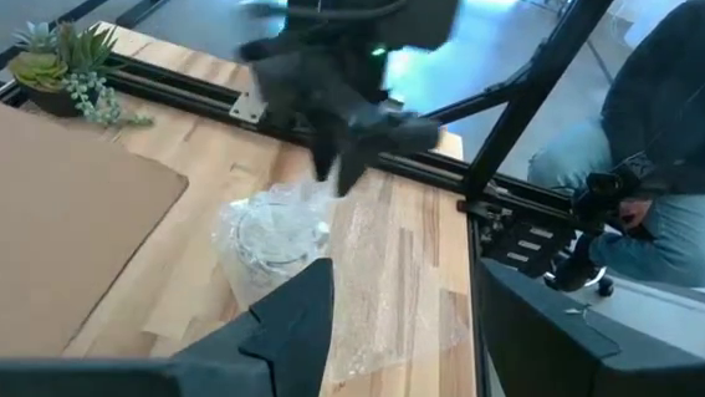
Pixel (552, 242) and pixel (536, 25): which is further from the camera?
Pixel (536, 25)
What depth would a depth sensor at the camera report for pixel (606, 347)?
59 mm
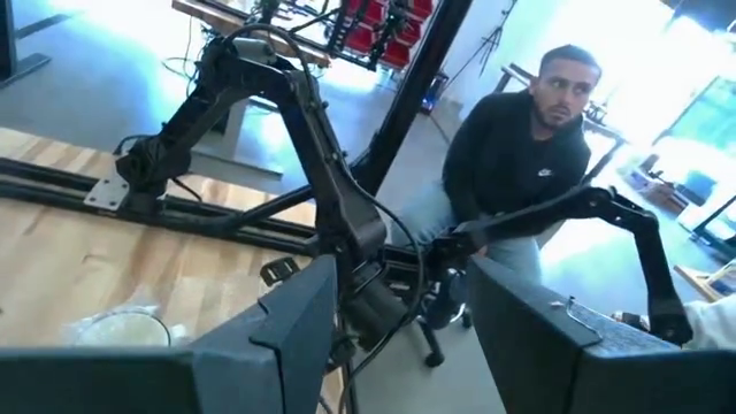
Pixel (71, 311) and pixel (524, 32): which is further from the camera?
Pixel (524, 32)
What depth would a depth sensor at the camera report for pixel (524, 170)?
1317 mm
